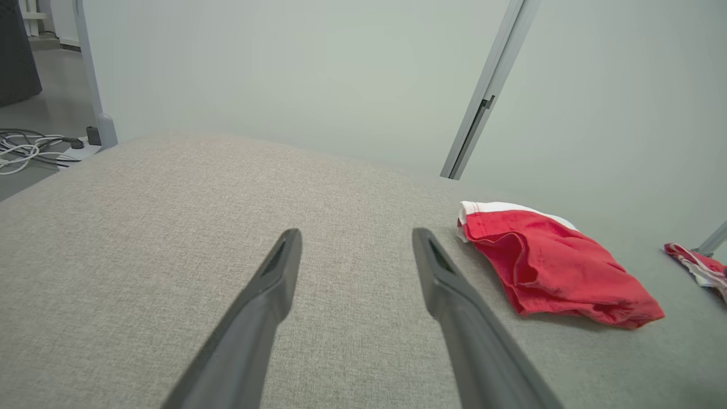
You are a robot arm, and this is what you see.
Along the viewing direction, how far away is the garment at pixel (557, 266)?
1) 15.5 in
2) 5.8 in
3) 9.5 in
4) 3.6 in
3)
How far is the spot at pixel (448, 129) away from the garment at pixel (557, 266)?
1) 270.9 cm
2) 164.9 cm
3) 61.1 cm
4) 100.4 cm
3)
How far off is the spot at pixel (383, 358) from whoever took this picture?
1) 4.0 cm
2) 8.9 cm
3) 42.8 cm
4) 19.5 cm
4)
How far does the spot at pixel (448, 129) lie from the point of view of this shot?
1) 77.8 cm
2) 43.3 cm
1)
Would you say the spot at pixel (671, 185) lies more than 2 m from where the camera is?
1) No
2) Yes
1)
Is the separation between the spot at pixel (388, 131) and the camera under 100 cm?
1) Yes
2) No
1)
